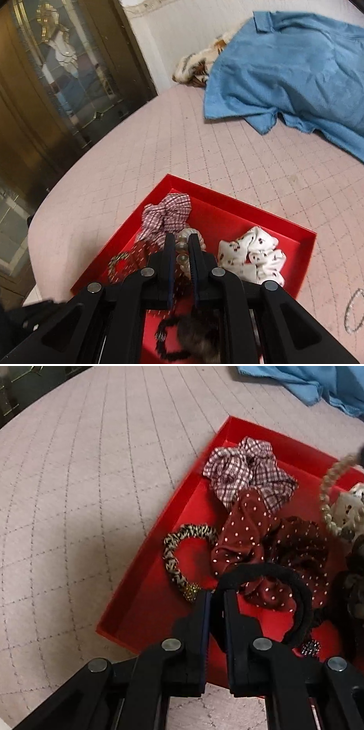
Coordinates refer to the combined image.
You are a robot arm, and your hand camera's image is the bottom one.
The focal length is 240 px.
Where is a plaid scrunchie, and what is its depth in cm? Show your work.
Location: (250, 469)
Edges: (226, 447), (273, 512)
Apparent span = √((273 - 226)² + (512 - 447)²) = 80 px
Actual span ≈ 7.0 cm
Depth = focal length · actual span / apparent span = 240 · 7.0 / 80 = 21.0 cm
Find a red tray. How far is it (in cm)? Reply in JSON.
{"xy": [157, 563], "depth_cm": 16.7}
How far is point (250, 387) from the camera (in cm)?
37.4
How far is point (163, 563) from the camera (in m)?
0.17
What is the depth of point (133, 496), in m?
0.20
